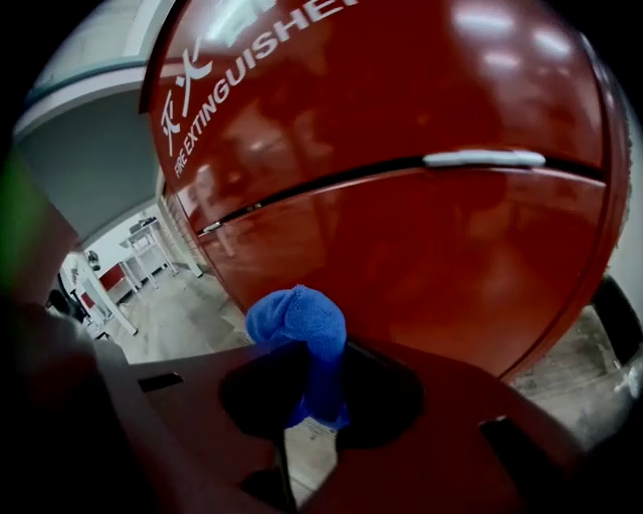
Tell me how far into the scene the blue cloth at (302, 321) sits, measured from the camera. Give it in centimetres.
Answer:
9.2 centimetres.
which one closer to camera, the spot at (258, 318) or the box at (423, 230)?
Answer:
The box at (423, 230).
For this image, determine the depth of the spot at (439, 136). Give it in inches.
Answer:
1.1 inches.
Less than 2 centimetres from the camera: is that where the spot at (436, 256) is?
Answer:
No.
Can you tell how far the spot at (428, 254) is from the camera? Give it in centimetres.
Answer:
4.5 centimetres.
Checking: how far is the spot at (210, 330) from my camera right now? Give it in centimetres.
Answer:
47.0 centimetres.
